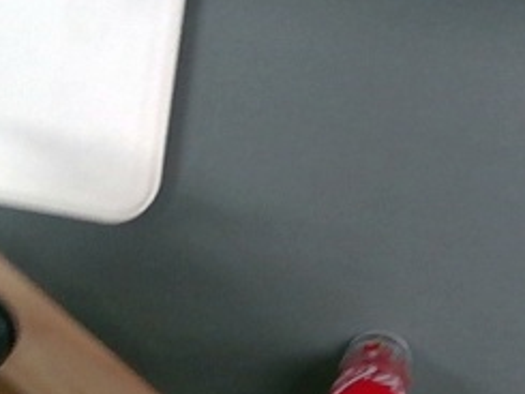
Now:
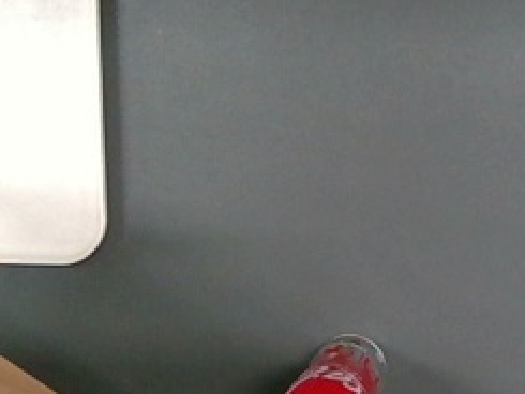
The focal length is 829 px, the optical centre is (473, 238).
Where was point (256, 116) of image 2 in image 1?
[327, 107]
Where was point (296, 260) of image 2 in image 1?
[342, 252]
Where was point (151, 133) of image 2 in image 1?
[218, 105]
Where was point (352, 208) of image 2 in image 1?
[406, 212]
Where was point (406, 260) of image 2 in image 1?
[449, 269]
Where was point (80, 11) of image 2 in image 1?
out of view
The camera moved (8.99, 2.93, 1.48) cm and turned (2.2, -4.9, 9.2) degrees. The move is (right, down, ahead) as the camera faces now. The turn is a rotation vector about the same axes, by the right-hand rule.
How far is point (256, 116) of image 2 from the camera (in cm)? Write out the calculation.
In image 1: (327, 107)
Lens distortion: small
Without the rotation = (327, 107) rotated by (-2.2, 4.9, -9.2) degrees = (383, 160)
Shift in x = 383 - 256 = 127 px
Pixels from centre = 383 - 473 = -90 px
Depth = (focal length * move right - pixels from centre * move ahead) / shift = (829 * 8.99 - (-90) * 1.48) / 127 = (7452.71 - (-133.2)) / 127 = 7585.91 / 127 = 59.7 cm
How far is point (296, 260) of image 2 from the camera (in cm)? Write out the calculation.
In image 1: (342, 252)
Lens distortion: small
Without the rotation = (342, 252) rotated by (-2.2, 4.9, -9.2) degrees = (420, 298)
Shift in x = 420 - 296 = 124 px
Pixels from centre = 420 - 473 = -53 px
Depth = (focal length * move right - pixels from centre * move ahead) / shift = (829 * 8.99 - (-53) * 1.48) / 124 = (7452.71 - (-78.44)) / 124 = 7531.15 / 124 = 60.7 cm
